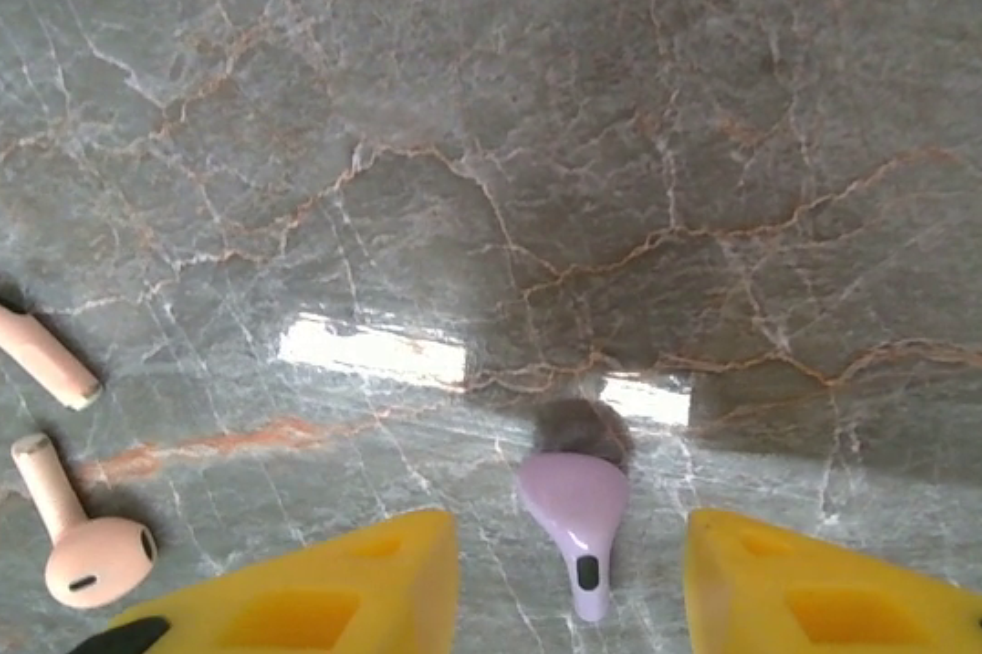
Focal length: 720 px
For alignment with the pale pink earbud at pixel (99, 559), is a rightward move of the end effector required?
Nope.
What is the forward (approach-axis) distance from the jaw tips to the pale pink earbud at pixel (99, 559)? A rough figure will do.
2 centimeters forward.
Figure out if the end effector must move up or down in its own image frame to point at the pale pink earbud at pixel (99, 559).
In the picture, down.
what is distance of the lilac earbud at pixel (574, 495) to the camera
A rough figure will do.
It's 10 centimeters away.
